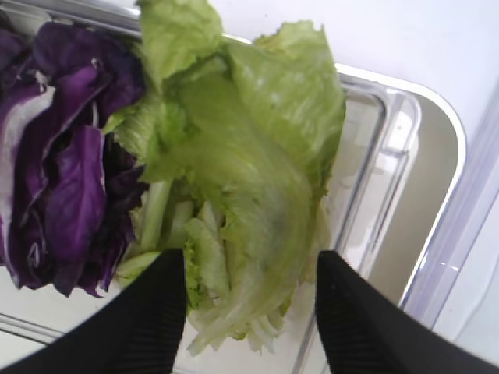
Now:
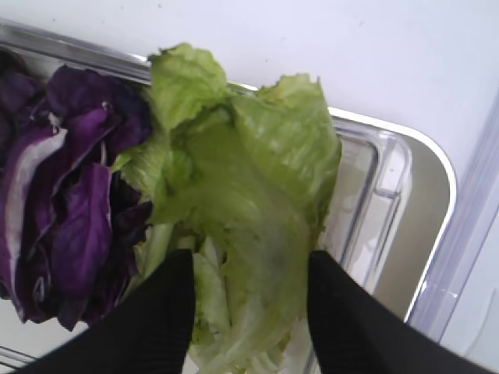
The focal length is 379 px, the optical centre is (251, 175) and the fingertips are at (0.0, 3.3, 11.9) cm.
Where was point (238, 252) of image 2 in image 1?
[238, 216]
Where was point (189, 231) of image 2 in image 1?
[187, 197]
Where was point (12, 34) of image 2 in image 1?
out of view
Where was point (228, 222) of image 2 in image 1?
[227, 185]
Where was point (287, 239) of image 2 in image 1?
[288, 201]
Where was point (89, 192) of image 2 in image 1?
[81, 155]
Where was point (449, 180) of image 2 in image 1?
[458, 140]
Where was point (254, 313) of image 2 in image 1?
[254, 277]
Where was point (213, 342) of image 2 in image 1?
[212, 307]
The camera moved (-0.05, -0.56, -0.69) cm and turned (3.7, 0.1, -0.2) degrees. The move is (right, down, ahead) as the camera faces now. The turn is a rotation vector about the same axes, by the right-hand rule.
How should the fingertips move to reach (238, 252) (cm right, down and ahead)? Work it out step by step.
Same point in image 1: (238, 216)
Lens distortion: small
With the camera's turn undone = (238, 216) rotated by (-3.7, -0.1, 0.2) degrees = (237, 241)
Parallax in y = 241 - 252 = -11 px
Pixels from centre = 241 - 175 = 66 px
Depth = (focal length * move down - pixels from centre * move ahead) / parallax = (379 * (-0.56) - 66 * (-0.69)) / (-11) = (-212.24 - (-45.54)) / (-11) = -166.7 / (-11) = 15.2 cm
Right of the camera = (x - centre x) * depth / focal length = (238 - 251) * 15.2 / 379 = -0.5 cm
Down from the camera = (y - centre y) * depth / focal length = (252 - 175) * 15.2 / 379 = 3.1 cm
Offset = (right, down, depth) - fingertips = (-0.5, 3.1, 15.2) - (0.0, 3.3, 11.9) = (-0.5, -0.2, 3.3) cm
Between the fingers? no
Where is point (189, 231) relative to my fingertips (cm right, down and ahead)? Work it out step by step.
Same point in image 1: (187, 197)
Lens distortion: small
With the camera's turn undone = (187, 197) rotated by (-3.7, -0.1, 0.2) degrees = (186, 221)
Parallax in y = 221 - 231 = -10 px
Pixels from centre = 221 - 175 = 46 px
Depth = (focal length * move down - pixels from centre * move ahead) / parallax = (379 * (-0.56) - 46 * (-0.69)) / (-10) = (-212.24 - (-31.74)) / (-10) = -180.5 / (-10) = 18.1 cm
Right of the camera = (x - centre x) * depth / focal length = (189 - 251) * 18.1 / 379 = -3.0 cm
Down from the camera = (y - centre y) * depth / focal length = (231 - 175) * 18.1 / 379 = 2.7 cm
Offset = (right, down, depth) - fingertips = (-3.0, 2.7, 18.1) - (0.0, 3.3, 11.9) = (-3.0, -0.6, 6.2) cm
Between the fingers? no
